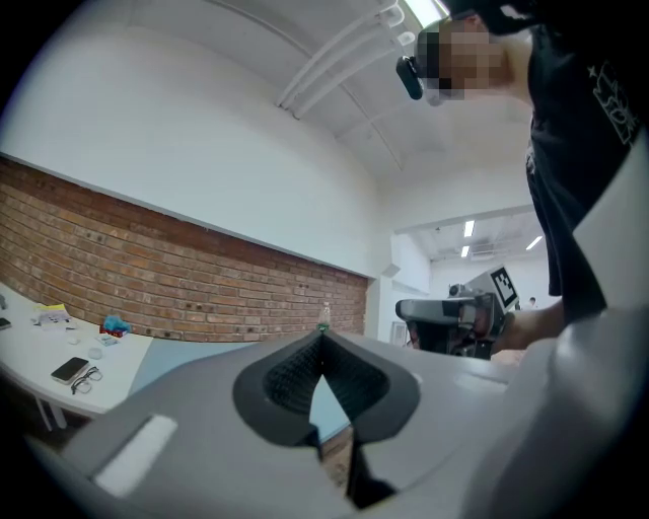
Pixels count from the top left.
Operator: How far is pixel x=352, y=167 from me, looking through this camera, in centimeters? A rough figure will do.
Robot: Around 175 centimeters
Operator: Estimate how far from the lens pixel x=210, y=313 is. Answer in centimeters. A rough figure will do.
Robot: Around 71 centimeters
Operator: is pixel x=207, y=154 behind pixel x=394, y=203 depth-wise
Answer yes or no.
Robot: No
